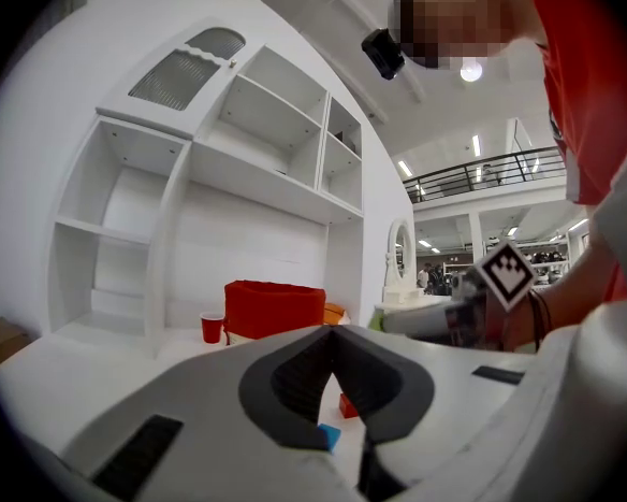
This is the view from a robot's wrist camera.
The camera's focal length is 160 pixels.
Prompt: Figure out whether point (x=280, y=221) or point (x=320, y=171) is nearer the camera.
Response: Point (x=320, y=171).

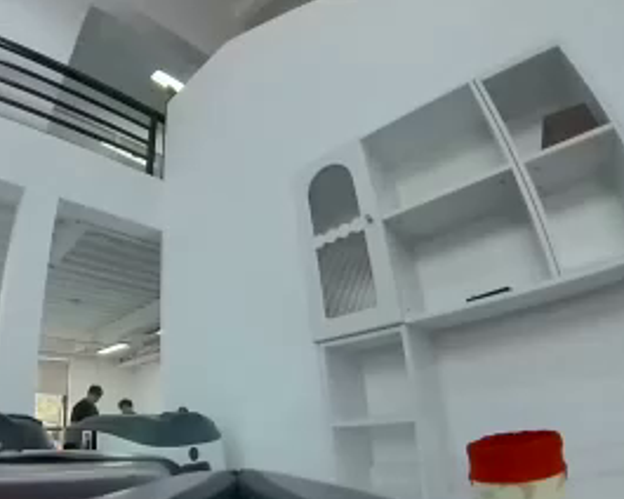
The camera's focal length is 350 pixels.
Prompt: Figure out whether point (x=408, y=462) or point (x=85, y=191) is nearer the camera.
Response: Point (x=408, y=462).

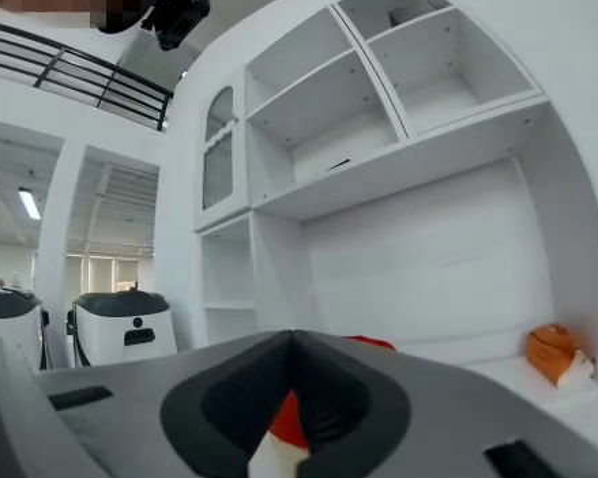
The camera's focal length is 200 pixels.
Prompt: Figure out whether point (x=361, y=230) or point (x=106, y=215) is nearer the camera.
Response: Point (x=361, y=230).

